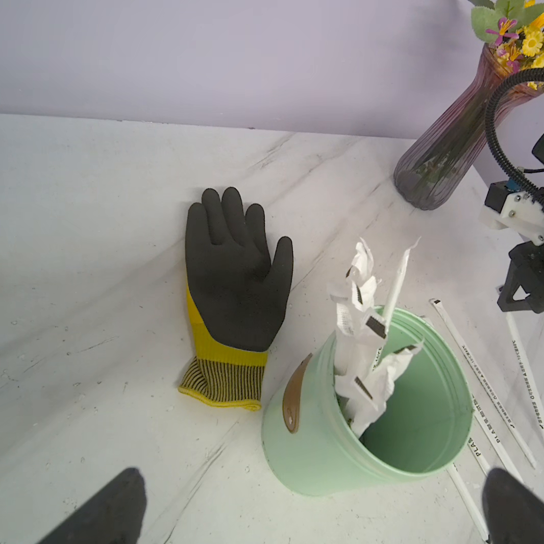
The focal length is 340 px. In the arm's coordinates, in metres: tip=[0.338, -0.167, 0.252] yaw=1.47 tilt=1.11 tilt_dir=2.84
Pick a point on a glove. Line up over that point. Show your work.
Glove: at (240, 283)
Where the gripper would land: (208, 525)
Offset right in the image ≈ -0.006 m (as if seen from straight overhead; perspective puts the point's pixel right of the landing spot)
Offset up in the image ≈ 0.202 m
Image right, in the arm's axes = (cos(yaw), sin(yaw)) = (cos(1.47), sin(1.47)) = (0.101, 0.995)
Image up, in the arm's axes = (-sin(yaw), cos(yaw)) = (-0.995, 0.101)
Move = offset right × image right + offset up × image up = -0.006 × (0.101, 0.995) + 0.202 × (-0.995, 0.101) = (-0.202, 0.014) m
Target = tip + move = (0.338, -0.167) + (-0.202, 0.014) = (0.136, -0.153) m
Distance to move = √((-0.202)² + 0.014²) = 0.202 m
Lined up before the move (within 0.02 m)? 0.202 ≥ 0.02, so no
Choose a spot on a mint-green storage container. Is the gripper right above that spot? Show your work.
Mint-green storage container: at (321, 462)
Where the gripper would land: (208, 525)
Offset right in the image ≈ 0.054 m
Offset up in the image ≈ 0.031 m
Image right, in the arm's axes = (cos(yaw), sin(yaw)) = (cos(1.47), sin(1.47)) = (0.101, 0.995)
Image up, in the arm's axes = (-sin(yaw), cos(yaw)) = (-0.995, 0.101)
Move = offset right × image right + offset up × image up = 0.054 × (0.101, 0.995) + 0.031 × (-0.995, 0.101) = (-0.025, 0.057) m
Target = tip + move = (0.338, -0.167) + (-0.025, 0.057) = (0.313, -0.110) m
Distance to move = √((-0.025)² + 0.057²) = 0.062 m
Lined up (within 0.02 m)? 0.062 ≥ 0.02, so no
